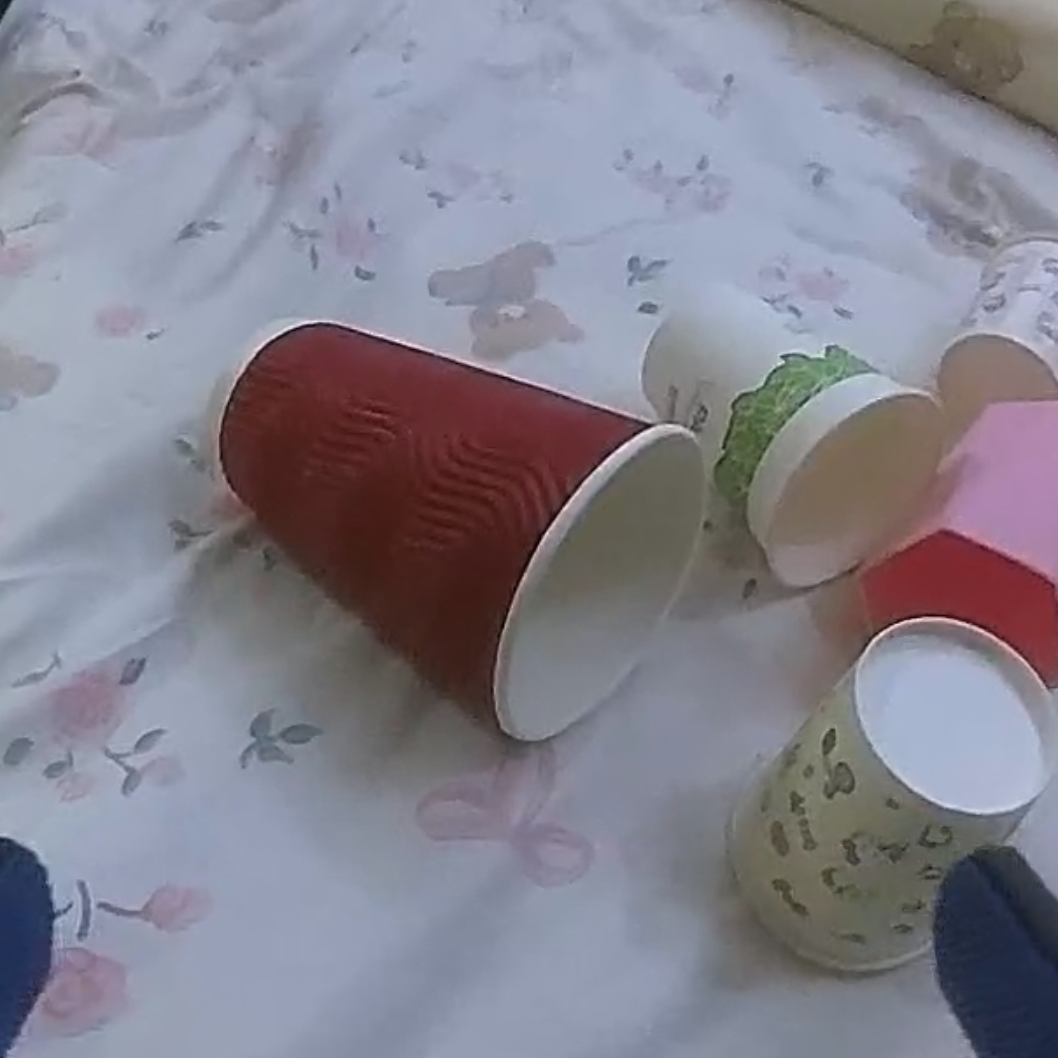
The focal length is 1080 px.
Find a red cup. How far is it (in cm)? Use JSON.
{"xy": [507, 535], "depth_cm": 24.1}
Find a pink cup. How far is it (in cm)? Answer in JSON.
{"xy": [1004, 550], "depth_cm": 26.8}
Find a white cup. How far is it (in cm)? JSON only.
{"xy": [925, 755], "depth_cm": 21.7}
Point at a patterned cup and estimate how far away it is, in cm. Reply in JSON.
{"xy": [1053, 321], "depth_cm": 34.3}
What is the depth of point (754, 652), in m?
0.316
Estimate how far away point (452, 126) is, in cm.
47.4
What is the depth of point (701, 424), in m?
0.326
